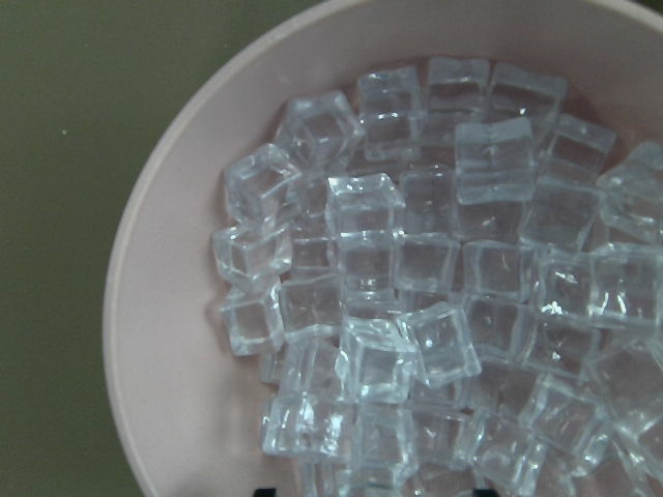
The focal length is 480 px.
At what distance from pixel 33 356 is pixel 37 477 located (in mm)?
67

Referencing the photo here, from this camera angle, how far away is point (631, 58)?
130mm

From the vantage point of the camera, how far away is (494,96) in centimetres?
16.0

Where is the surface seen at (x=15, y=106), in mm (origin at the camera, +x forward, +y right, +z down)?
(236, -157, -70)

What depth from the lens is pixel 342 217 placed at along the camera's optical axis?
17.7 cm

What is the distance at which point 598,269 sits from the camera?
15.6cm

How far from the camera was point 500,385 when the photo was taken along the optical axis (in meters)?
0.171

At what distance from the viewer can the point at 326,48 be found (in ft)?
0.452

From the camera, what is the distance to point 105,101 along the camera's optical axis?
23.2 centimetres

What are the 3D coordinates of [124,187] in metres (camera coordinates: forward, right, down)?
(0.235, -0.102, -0.029)

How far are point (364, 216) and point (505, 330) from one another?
65 mm

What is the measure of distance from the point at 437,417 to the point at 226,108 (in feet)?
0.422

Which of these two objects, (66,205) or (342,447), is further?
(66,205)

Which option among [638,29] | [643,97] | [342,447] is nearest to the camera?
[638,29]

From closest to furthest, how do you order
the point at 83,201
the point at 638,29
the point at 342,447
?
the point at 638,29 → the point at 342,447 → the point at 83,201

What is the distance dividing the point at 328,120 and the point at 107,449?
207 millimetres

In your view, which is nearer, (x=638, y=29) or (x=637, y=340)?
(x=638, y=29)

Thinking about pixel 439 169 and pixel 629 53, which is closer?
pixel 629 53

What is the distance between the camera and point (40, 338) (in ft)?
0.808

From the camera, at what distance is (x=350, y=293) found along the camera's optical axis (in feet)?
0.590

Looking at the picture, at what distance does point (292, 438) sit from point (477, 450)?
6.6 cm

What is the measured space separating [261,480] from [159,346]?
70mm

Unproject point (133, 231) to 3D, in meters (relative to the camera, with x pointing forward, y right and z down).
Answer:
(0.135, -0.056, -0.004)
